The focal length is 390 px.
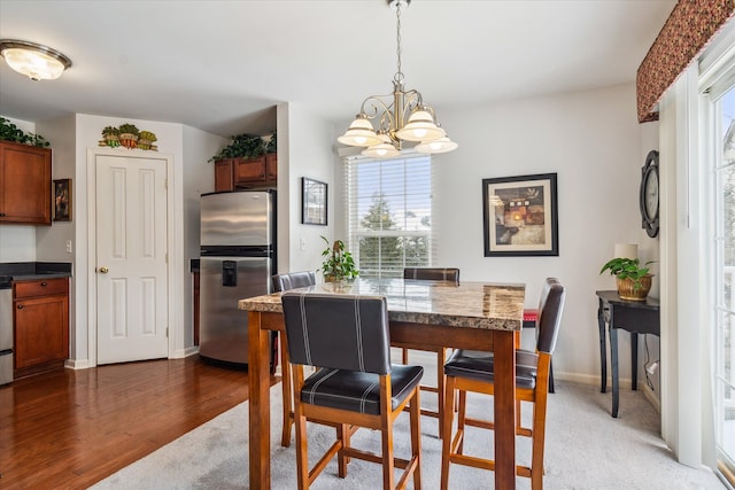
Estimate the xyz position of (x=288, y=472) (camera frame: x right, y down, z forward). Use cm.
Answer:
(-40, 117, 202)

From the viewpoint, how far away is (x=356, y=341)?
1.42 m

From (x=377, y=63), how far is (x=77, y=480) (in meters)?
3.03

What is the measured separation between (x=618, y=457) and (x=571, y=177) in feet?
6.96

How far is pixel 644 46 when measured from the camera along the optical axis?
2553 mm

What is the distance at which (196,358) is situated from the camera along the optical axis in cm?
413

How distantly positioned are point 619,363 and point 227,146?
446 cm

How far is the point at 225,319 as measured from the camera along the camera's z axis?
149 inches

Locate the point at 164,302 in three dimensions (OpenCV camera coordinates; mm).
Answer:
(-2105, 596, 4082)

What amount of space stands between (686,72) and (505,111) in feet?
5.21

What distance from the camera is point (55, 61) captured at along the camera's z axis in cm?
260

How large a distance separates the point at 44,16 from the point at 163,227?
2.21 metres

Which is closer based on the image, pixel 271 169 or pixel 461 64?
pixel 461 64

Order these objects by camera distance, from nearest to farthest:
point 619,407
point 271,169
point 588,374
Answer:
1. point 619,407
2. point 588,374
3. point 271,169

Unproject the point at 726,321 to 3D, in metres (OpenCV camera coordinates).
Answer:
(1.81, 0.39, 1.98)

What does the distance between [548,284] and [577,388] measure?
68.3 inches

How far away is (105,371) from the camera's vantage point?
3.71 m

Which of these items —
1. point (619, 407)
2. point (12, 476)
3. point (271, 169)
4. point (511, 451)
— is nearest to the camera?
point (511, 451)

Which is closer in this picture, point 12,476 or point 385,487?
point 385,487

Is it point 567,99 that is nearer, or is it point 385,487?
point 385,487

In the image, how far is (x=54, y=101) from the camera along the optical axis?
11.4 ft

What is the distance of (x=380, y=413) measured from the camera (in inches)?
57.5

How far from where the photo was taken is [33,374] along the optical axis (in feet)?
11.8
